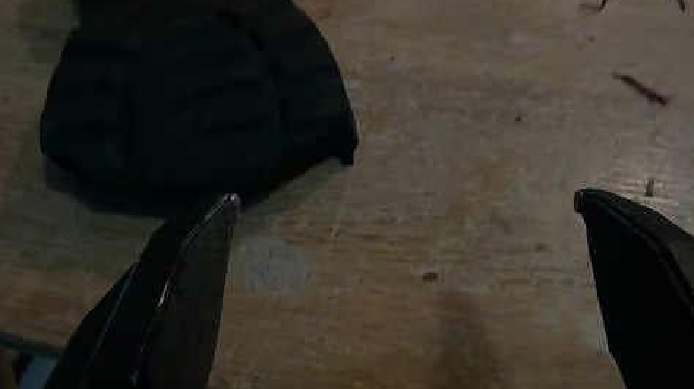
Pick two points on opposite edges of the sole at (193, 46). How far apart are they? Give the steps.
Physical size ≈ 9.6 cm
Opposite edges: (70, 33), (338, 63)
Size in the image = sqrt((338 - 70)^2 + (63 - 33)^2) = 270 px
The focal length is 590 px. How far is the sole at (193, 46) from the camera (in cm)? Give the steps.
Distance from the camera = focal length * physical size / size in the image = 590 * 9.6 / 270 = 21.0 cm
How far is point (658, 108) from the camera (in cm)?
22.0
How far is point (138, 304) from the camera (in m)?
0.073
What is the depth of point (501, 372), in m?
0.146
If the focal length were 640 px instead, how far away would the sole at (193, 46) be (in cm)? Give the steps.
Distance from the camera = focal length * physical size / size in the image = 640 * 9.6 / 270 = 22.8 cm
